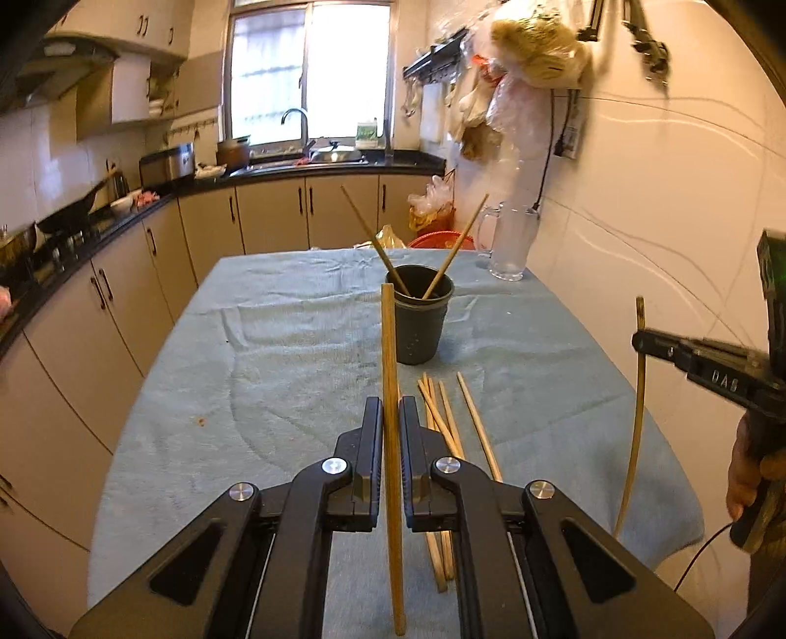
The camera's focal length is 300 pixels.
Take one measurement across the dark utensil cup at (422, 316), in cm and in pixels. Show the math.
True span ≈ 12.3 cm
Edge pixels: (422, 363), (424, 265)
Span in the image = √((424 - 422)² + (363 - 265)²) = 98 px
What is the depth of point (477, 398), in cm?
34.1
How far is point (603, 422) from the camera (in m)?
0.30
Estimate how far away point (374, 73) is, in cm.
148.4
